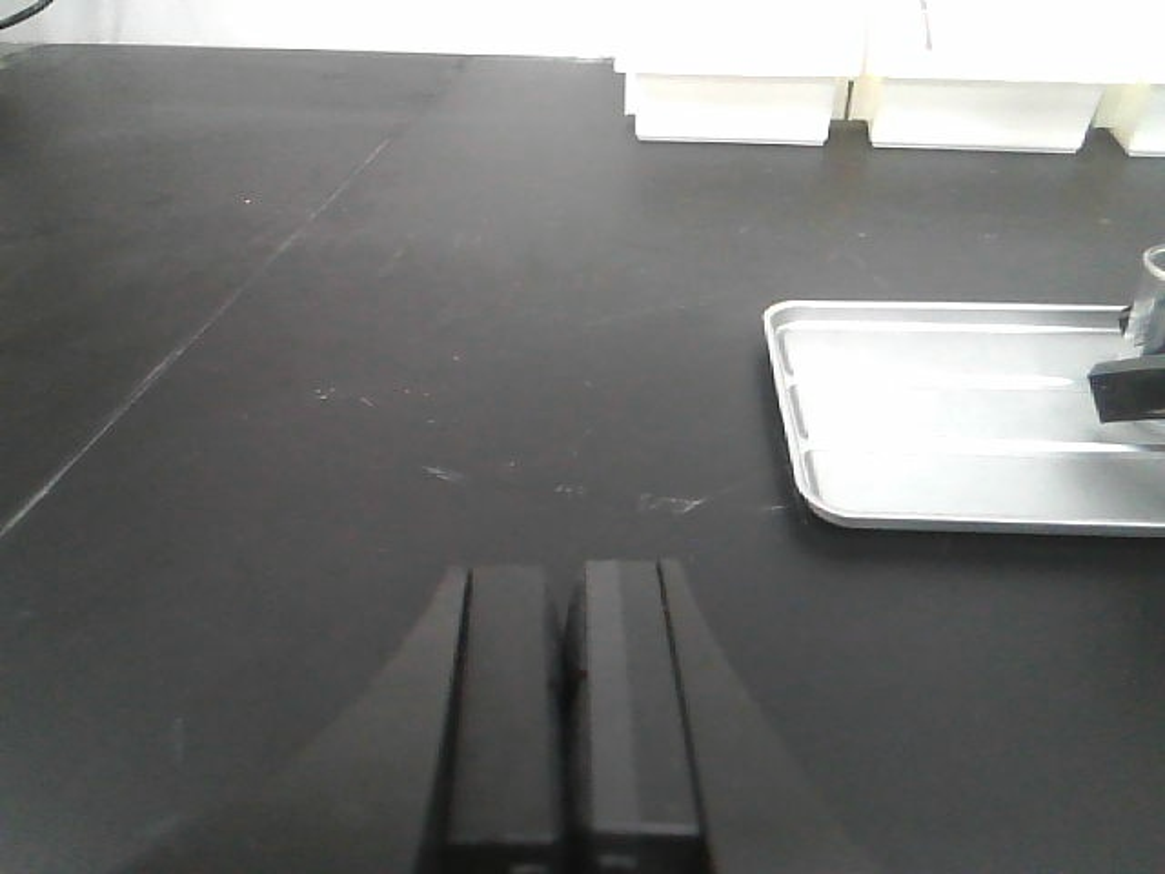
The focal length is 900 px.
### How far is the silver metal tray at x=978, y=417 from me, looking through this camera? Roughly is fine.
Its depth is about 0.35 meters.

